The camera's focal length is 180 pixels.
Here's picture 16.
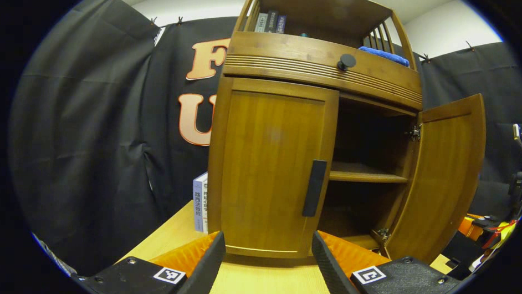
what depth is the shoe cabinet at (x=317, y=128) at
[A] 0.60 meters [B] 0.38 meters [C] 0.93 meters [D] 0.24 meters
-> [B] 0.38 meters
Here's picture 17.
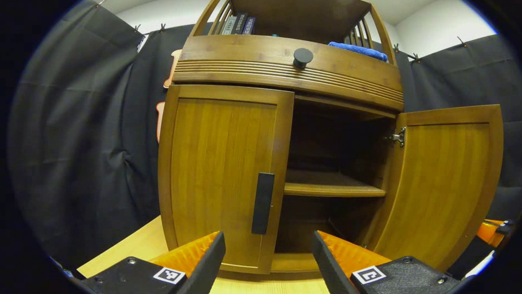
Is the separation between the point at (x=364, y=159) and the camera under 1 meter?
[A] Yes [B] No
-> [A] Yes
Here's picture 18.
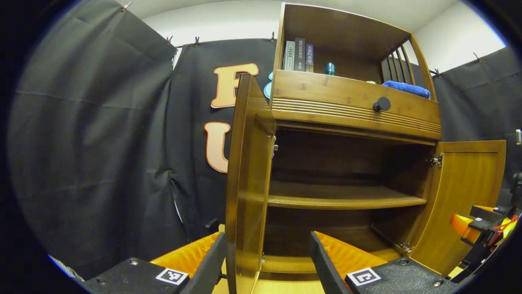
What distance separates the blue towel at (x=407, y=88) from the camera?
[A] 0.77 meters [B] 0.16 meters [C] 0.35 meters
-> [C] 0.35 meters
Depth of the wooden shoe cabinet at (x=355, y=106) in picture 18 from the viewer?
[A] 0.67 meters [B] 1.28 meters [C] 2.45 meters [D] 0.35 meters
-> [D] 0.35 meters
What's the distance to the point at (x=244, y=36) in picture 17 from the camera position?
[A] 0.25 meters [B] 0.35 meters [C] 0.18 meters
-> [B] 0.35 meters
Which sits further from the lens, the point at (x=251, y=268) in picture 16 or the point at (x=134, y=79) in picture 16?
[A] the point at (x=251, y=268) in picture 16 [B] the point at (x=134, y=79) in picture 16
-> [B] the point at (x=134, y=79) in picture 16
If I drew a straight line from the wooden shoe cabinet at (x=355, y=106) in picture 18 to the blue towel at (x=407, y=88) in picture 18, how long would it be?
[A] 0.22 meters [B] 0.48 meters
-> [A] 0.22 meters
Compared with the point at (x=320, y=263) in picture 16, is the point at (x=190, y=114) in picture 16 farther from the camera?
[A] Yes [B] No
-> [A] Yes
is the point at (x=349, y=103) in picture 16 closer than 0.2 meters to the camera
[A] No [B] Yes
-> [A] No
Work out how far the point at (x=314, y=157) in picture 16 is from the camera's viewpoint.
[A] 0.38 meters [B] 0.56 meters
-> [A] 0.38 meters
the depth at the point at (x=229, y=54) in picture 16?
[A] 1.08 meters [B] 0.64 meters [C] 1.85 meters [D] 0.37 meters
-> [D] 0.37 meters
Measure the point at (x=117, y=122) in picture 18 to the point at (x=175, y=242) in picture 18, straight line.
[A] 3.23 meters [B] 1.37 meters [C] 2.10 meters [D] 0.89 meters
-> [D] 0.89 meters
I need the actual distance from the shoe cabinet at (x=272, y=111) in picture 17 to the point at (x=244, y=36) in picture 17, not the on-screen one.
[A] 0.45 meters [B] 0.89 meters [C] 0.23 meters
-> [C] 0.23 meters
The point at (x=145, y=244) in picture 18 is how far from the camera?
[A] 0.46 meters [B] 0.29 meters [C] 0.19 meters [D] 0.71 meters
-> [D] 0.71 meters
